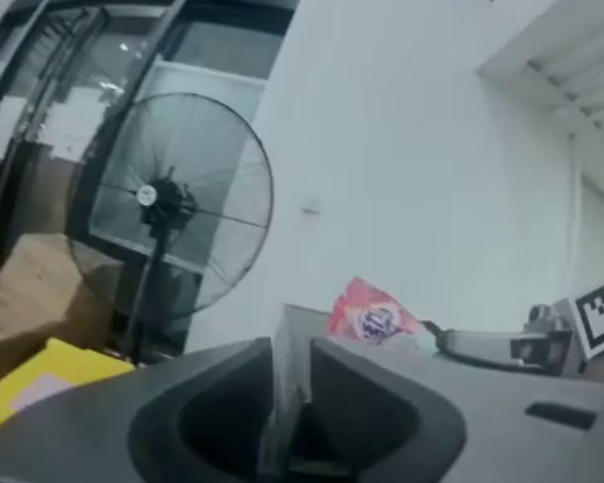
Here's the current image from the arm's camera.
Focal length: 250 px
What's the 3D distance the spot at pixel <347, 179> to the spot at pixel <274, 130>? Tell me briefly. Looks like 42.3 centimeters.
Tell me how far into the scene the spot at pixel <274, 130> sits, measured from the camera. Answer in a sentence. That's 110.4 centimeters.
distance camera the spot at pixel <329, 23>
Answer in a sentence. I'd estimate 110.6 centimeters.
